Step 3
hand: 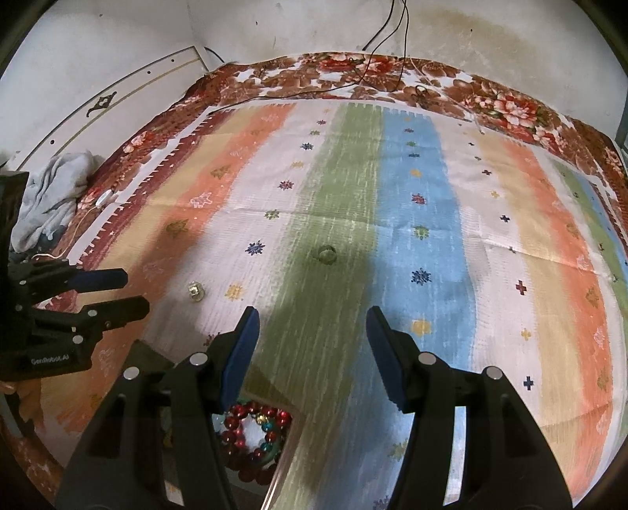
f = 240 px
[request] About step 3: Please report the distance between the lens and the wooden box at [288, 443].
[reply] The wooden box at [288, 443] sits 15.4 cm from the camera.
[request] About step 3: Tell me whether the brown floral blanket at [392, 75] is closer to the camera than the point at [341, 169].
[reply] no
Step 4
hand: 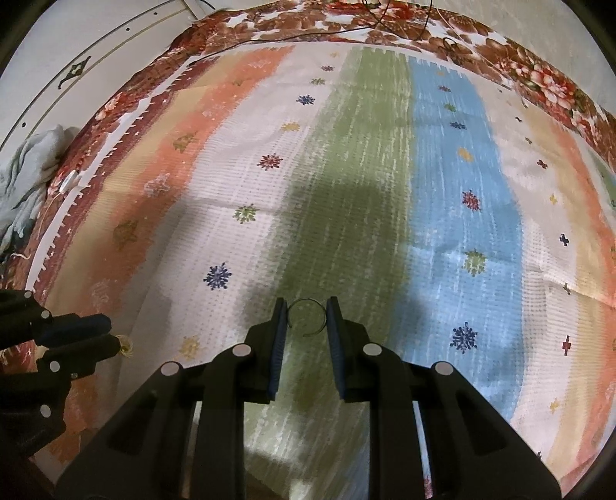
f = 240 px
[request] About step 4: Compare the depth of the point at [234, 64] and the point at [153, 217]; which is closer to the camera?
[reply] Comparing how far the point at [234, 64] and the point at [153, 217] are from the camera, the nearer is the point at [153, 217].
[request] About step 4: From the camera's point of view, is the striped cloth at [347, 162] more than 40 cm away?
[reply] no
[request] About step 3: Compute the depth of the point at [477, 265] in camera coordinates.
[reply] Looking through the camera, the point at [477, 265] is about 23.5 cm away.
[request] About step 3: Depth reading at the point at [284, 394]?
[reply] The distance between the lens and the point at [284, 394] is 18.4 cm.
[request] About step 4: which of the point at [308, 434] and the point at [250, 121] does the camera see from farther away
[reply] Of the point at [308, 434] and the point at [250, 121], the one with the larger depth is the point at [250, 121].
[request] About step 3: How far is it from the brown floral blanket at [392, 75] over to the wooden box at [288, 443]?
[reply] The segment joining the brown floral blanket at [392, 75] and the wooden box at [288, 443] has a length of 95.4 cm.
